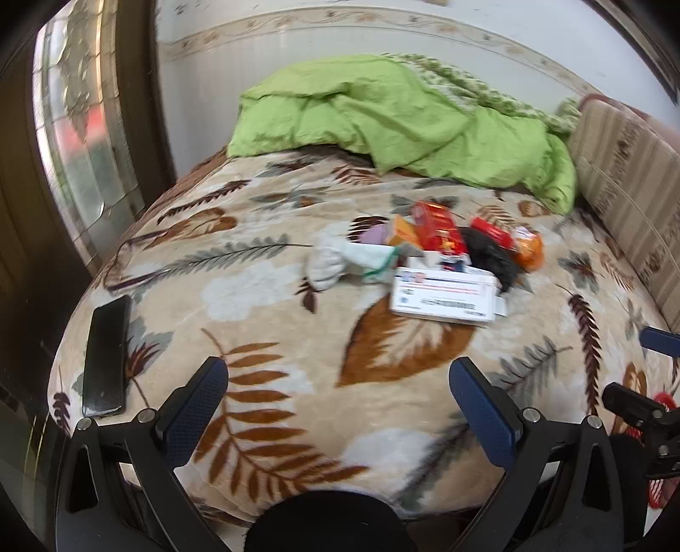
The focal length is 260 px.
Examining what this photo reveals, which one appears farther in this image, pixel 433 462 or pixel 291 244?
pixel 291 244

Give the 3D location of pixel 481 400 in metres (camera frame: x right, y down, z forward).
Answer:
(0.052, 0.043, 0.078)

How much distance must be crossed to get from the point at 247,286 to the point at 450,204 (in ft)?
1.415

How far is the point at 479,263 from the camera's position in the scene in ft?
0.976

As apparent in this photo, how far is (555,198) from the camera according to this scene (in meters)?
0.526

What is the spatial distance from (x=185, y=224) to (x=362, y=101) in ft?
1.621

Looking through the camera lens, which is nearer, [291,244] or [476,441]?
[476,441]

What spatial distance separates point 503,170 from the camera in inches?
22.43

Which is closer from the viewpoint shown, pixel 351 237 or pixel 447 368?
pixel 447 368

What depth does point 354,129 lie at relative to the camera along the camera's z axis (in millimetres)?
541

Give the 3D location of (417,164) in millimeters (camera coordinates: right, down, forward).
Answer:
(198, -303, 599)

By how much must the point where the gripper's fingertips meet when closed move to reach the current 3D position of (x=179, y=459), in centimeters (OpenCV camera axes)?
(-5.3, 2.4, -7.1)

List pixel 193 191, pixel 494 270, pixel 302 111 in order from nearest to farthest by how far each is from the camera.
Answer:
1. pixel 494 270
2. pixel 193 191
3. pixel 302 111

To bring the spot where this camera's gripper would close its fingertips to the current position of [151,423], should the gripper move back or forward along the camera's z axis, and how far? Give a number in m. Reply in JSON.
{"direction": "back", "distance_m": 0.072}

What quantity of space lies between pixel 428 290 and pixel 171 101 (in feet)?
3.952

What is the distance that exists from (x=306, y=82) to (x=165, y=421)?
76.2cm

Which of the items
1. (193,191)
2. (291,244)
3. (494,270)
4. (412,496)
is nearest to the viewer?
(412,496)

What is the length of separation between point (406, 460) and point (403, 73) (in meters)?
0.837

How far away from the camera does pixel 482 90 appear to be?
595 mm

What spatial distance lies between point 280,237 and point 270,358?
0.659 ft

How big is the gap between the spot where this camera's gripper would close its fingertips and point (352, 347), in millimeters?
112

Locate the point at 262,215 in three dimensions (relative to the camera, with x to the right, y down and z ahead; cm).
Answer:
(-13.2, -11.5, 42.2)

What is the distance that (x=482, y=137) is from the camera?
0.577 m

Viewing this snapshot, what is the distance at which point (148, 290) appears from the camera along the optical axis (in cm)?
28.2

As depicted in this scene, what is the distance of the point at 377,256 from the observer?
0.265m

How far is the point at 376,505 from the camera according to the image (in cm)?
14.9

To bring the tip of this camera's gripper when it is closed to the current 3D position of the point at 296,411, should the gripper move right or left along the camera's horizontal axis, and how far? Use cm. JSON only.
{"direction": "left", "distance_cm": 3.5}
